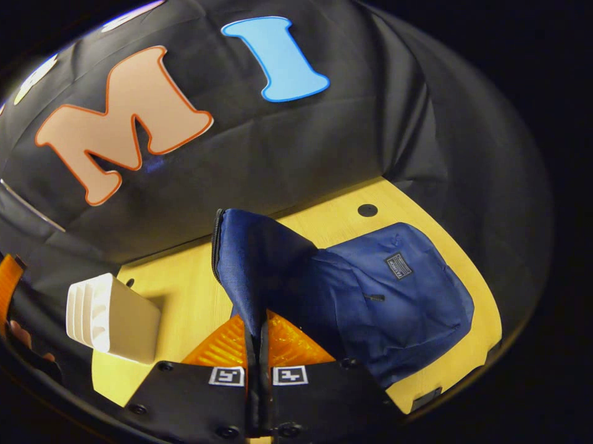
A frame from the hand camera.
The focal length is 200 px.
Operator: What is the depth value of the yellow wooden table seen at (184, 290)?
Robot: 435 mm.
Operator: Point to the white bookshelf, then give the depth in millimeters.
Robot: (110, 317), 220 mm
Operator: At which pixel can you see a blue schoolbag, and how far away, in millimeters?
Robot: (394, 290), 251 mm
